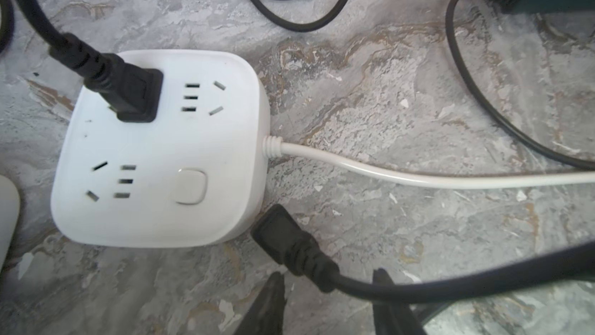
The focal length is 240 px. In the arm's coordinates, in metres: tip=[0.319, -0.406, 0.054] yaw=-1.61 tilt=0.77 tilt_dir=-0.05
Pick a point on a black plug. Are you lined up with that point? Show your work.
Black plug: pixel (128, 85)
Going straight down, the gripper lands at: (327, 265)
Gap right in the image ~ -0.091 m
Gap up in the image ~ 0.076 m
Image right, in the arm's axes = (cos(yaw), sin(yaw)) = (cos(-1.61), sin(-1.61)) = (-0.039, -0.999)
Image up, in the arm's axes = (-sin(yaw), cos(yaw)) = (0.999, -0.039)
Move = gap right * image right + gap up * image up = -0.091 * (-0.039, -0.999) + 0.076 * (0.999, -0.039) = (0.079, 0.088) m
Target = tip + move = (0.319, -0.406) + (0.079, 0.088) = (0.398, -0.318) m
Distance to move = sqrt(0.079**2 + 0.088**2) = 0.118 m
Lined up (within 0.02 m)? 0.118 >= 0.02, so no
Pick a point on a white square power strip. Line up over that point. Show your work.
White square power strip: pixel (164, 182)
Going straight down, the gripper lands at: (327, 265)
Gap right in the image ~ -0.077 m
Gap up in the image ~ 0.038 m
Image right, in the arm's axes = (cos(yaw), sin(yaw)) = (cos(-1.61), sin(-1.61)) = (-0.039, -0.999)
Image up, in the arm's axes = (-sin(yaw), cos(yaw)) = (0.999, -0.039)
Move = gap right * image right + gap up * image up = -0.077 * (-0.039, -0.999) + 0.038 * (0.999, -0.039) = (0.041, 0.075) m
Target = tip + move = (0.319, -0.406) + (0.041, 0.075) = (0.360, -0.331) m
Distance to move = sqrt(0.041**2 + 0.075**2) = 0.085 m
Lined up before the move (within 0.02 m)? 0.085 >= 0.02, so no
